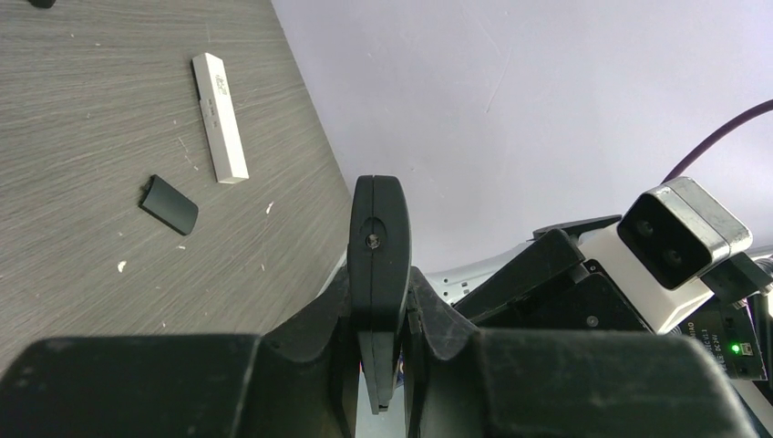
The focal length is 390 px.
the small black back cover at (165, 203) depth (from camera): 37 centimetres
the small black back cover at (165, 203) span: 6 centimetres
